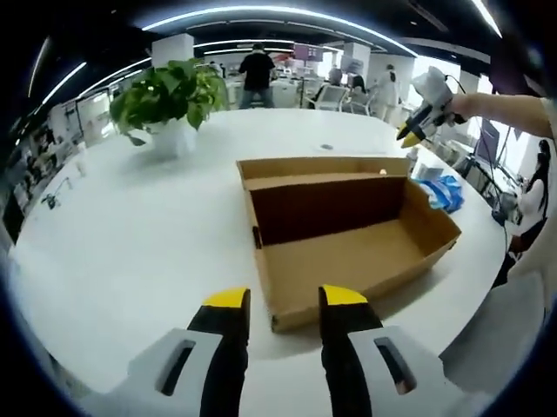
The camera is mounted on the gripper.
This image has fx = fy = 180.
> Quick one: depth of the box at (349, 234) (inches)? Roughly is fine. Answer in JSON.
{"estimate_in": 11}
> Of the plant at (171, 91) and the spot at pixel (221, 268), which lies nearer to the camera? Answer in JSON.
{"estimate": "spot at pixel (221, 268)"}
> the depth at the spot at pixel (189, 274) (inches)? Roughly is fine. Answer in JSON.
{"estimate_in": 9}
